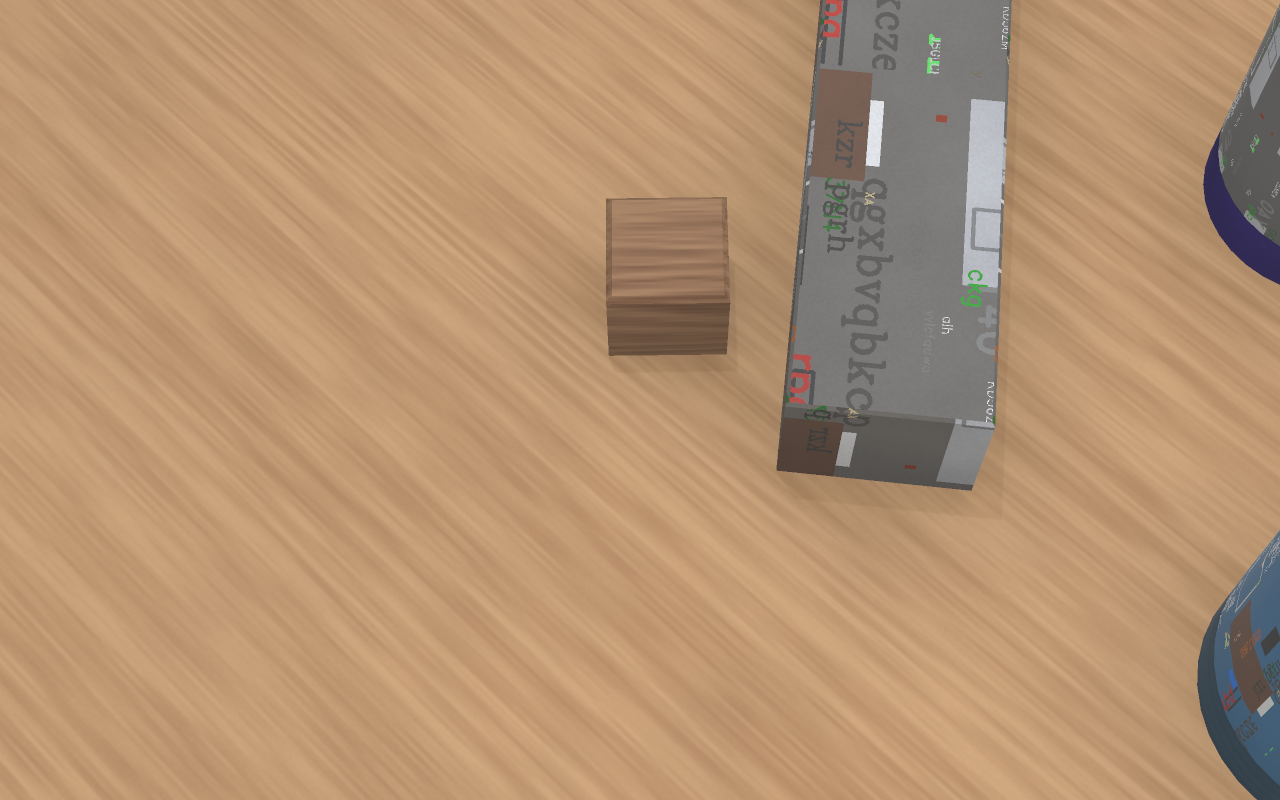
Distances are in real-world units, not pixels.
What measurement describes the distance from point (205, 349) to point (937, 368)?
0.597 ft

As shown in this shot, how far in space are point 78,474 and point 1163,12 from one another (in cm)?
31.1

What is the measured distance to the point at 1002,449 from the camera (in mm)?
459

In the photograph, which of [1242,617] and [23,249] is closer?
[1242,617]

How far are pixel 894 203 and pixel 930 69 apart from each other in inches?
1.57

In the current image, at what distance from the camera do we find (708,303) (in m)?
0.45

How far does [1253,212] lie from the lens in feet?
1.53

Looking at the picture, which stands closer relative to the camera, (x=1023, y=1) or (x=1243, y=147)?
(x=1243, y=147)

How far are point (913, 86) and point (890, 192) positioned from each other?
0.03 metres

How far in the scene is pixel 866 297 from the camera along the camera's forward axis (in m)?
0.43

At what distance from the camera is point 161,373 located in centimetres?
47.0

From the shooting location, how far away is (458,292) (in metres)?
0.48

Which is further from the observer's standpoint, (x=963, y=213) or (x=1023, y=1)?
(x=1023, y=1)

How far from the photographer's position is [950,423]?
42.2cm

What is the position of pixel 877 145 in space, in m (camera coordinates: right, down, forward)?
(0.057, -0.061, 0.453)

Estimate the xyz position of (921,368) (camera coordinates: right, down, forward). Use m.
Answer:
(0.064, -0.007, 0.427)

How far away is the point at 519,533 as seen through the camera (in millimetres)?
450
